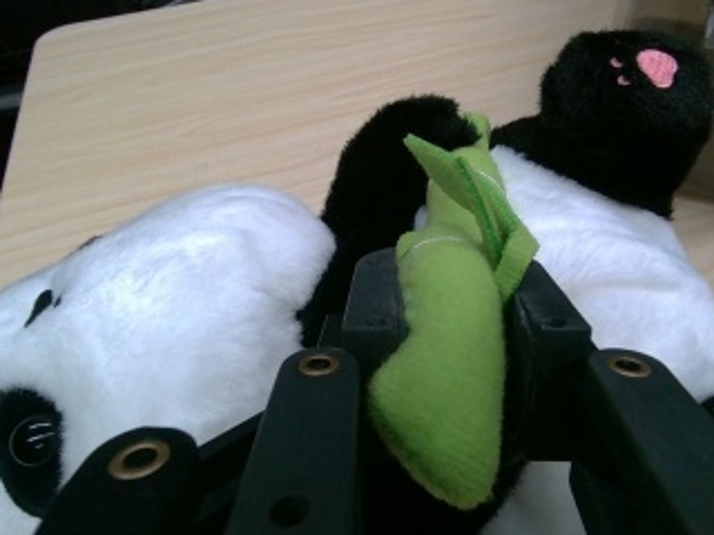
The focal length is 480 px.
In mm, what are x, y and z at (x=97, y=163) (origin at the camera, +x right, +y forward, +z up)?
(-153, 301, 62)

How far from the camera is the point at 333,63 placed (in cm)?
34.6

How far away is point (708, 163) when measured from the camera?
0.759ft

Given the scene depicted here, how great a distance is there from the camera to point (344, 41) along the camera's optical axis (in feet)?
1.188

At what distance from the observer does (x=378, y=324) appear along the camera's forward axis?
0.255 ft

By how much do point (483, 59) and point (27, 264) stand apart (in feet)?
0.998

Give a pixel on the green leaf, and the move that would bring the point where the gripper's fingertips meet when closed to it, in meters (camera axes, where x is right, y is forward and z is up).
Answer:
[445, 368], offset (-0.008, -0.038, -0.009)

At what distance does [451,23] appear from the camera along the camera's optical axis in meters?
0.367

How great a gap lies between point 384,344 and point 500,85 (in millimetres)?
289

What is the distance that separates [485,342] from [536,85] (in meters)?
0.288

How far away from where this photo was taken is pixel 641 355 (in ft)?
0.226

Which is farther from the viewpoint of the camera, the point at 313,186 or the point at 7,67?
the point at 7,67

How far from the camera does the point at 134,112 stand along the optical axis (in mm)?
330

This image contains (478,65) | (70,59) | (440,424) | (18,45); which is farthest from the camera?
(18,45)

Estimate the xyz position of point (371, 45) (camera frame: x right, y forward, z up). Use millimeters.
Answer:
(12, 357, 164)

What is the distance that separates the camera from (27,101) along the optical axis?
1.138 ft

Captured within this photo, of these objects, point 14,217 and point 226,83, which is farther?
point 226,83

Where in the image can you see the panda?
(155, 324)

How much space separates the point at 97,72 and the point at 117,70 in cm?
1.4
